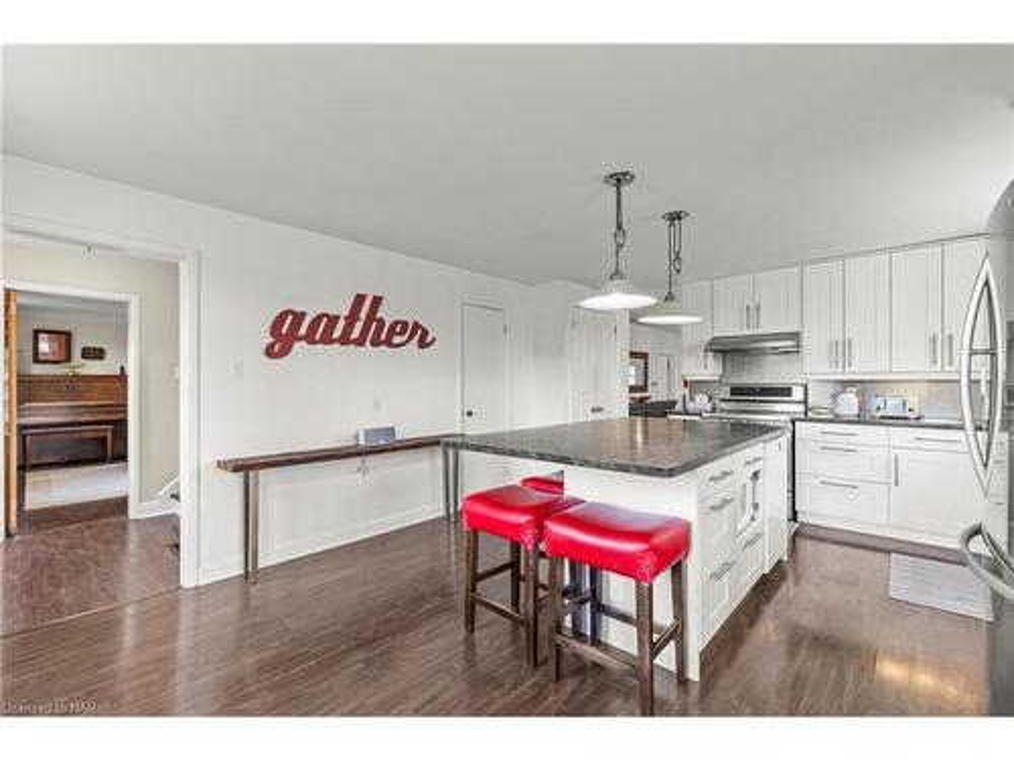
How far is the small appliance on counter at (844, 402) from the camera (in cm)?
419.9
